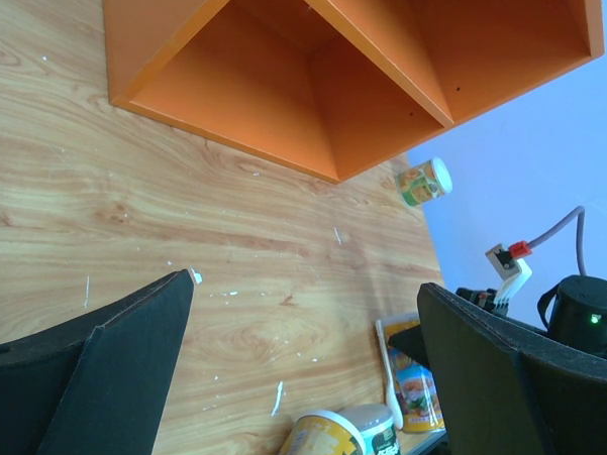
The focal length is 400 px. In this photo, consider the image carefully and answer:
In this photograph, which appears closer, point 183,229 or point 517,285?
point 183,229

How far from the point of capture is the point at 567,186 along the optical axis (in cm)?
76.2

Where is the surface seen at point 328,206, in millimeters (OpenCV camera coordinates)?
(36, -30, 560)

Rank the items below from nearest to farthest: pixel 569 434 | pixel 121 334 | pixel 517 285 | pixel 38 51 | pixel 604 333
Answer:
pixel 569 434
pixel 121 334
pixel 38 51
pixel 604 333
pixel 517 285

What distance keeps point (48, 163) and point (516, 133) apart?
853 millimetres

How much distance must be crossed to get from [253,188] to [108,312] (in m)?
0.349

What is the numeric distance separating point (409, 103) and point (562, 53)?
17.4cm

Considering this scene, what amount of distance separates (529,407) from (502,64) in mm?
485

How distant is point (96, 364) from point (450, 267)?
87.6cm

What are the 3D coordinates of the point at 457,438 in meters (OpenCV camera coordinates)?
(0.042, 0.058, 0.106)

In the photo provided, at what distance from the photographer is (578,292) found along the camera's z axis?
0.369 meters

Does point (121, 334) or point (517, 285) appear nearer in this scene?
point (121, 334)

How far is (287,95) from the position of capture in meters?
0.555

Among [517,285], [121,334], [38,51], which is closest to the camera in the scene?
[121,334]

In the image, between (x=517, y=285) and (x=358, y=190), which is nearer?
(x=517, y=285)

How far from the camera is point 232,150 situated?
440 mm

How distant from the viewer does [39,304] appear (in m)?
0.243

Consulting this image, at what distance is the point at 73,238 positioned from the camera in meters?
0.273

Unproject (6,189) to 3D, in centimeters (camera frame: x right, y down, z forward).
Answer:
(-19.1, -2.5, 25.1)

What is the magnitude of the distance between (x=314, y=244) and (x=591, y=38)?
0.356 m

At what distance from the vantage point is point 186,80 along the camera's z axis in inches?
15.86

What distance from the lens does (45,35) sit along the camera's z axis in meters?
0.311

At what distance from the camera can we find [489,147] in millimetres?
862
